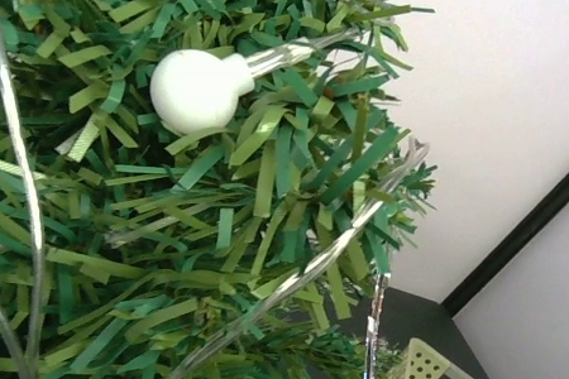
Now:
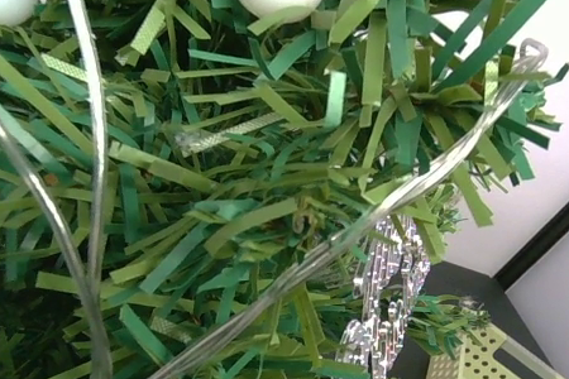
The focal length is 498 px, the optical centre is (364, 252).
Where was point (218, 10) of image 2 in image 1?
[144, 125]
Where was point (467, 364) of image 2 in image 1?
out of view
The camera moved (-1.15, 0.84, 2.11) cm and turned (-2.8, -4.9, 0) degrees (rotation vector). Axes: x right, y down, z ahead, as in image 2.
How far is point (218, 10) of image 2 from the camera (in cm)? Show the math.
In image 1: (144, 125)
Lens distortion: small
Without the rotation = (144, 125) rotated by (2.8, 4.9, 0) degrees = (191, 103)
Shift in y = 103 − 10 = 93 px
Pixels from centre = 103 − 252 = -149 px
Depth = (focal length × move down − pixels from centre × move ahead) ÷ shift = (498 × 0.84 − (-149) × 2.11) ÷ 93 = (418.32 − (-314.39)) ÷ 93 = 732.71 ÷ 93 = 7.9 cm
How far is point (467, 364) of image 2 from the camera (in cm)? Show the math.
In image 1: out of view, so can't triangulate
Depth ≈ 63.9 cm
